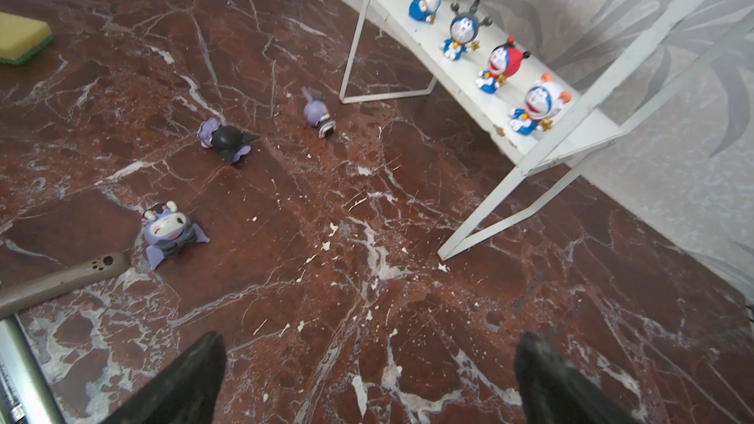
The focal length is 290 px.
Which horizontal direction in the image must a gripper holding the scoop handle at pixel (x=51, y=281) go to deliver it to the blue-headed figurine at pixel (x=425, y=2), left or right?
right
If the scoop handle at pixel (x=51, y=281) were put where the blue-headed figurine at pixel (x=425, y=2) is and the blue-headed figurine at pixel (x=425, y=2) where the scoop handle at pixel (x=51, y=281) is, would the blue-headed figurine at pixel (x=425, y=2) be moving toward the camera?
yes
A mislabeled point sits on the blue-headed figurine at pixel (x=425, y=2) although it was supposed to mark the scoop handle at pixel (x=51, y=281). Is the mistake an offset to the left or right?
right
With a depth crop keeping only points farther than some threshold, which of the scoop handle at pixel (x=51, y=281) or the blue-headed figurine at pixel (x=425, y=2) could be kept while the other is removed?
the blue-headed figurine
